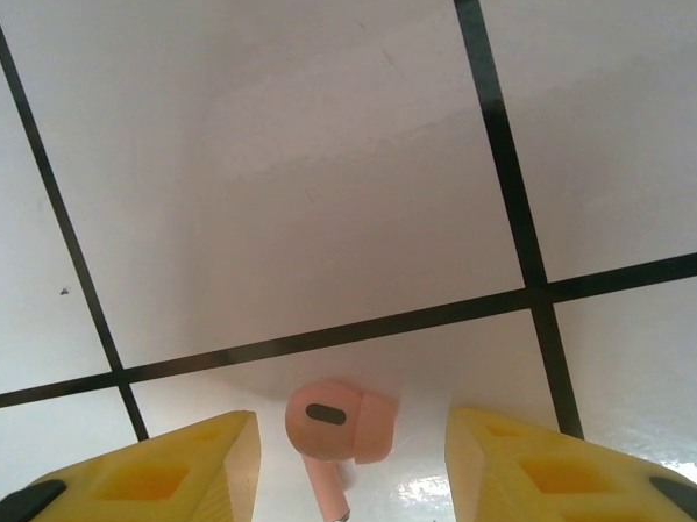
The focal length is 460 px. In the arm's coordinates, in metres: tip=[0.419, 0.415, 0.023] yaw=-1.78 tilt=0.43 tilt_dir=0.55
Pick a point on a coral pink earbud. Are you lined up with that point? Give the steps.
Coral pink earbud: at (340, 430)
Where the gripper would land: (352, 431)
Gap right in the image: about -0.003 m
Gap up in the image: about -0.001 m
Image right, in the arm's axes = (cos(yaw), sin(yaw)) = (cos(-1.78), sin(-1.78)) = (-0.208, -0.978)
Image up, in the arm's axes = (-sin(yaw), cos(yaw)) = (0.978, -0.208)
Move = gap right * image right + gap up * image up = -0.003 * (-0.208, -0.978) + (-0.001) * (0.978, -0.208) = (0.000, 0.003) m
Target = tip + move = (0.419, 0.415) + (0.000, 0.003) = (0.419, 0.418) m
Length of the move = sqrt(0.000^2 + 0.003^2) = 0.003 m
Lined up (within 0.02 m)? 0.003 < 0.02, so yes
